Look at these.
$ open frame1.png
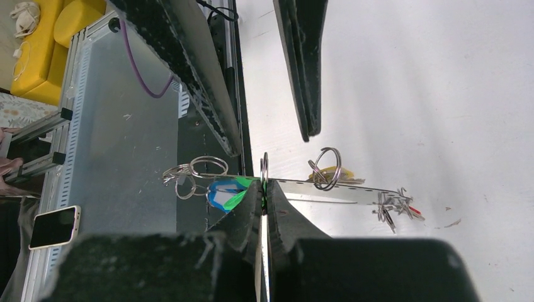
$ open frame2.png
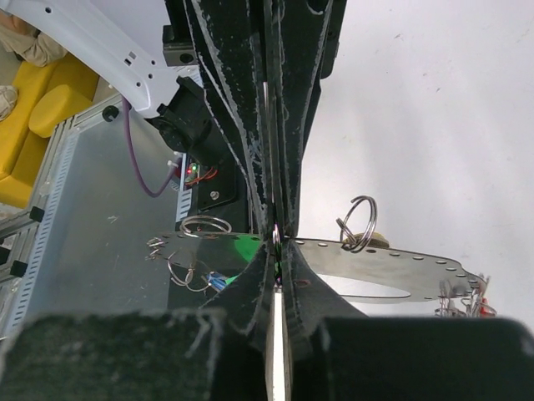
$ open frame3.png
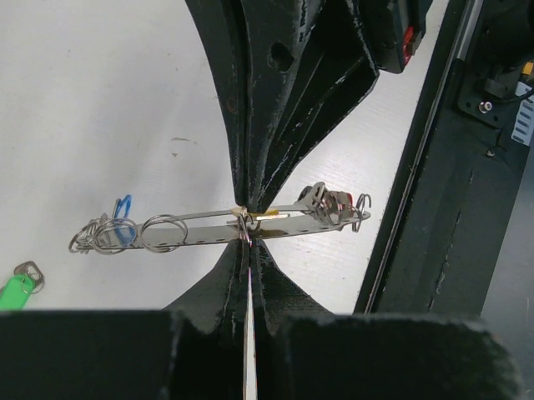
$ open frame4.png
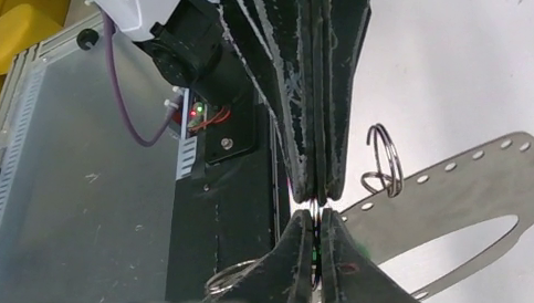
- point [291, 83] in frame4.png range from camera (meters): 0.128
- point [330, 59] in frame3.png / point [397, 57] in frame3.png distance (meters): 0.025
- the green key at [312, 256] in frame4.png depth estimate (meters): 0.106
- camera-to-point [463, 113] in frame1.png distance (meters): 0.312
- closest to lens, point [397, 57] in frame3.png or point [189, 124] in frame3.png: point [397, 57] in frame3.png
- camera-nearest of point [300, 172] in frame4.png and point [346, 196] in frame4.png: point [300, 172] in frame4.png
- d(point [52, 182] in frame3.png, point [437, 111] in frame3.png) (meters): 0.420
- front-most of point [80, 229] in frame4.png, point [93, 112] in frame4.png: point [80, 229] in frame4.png
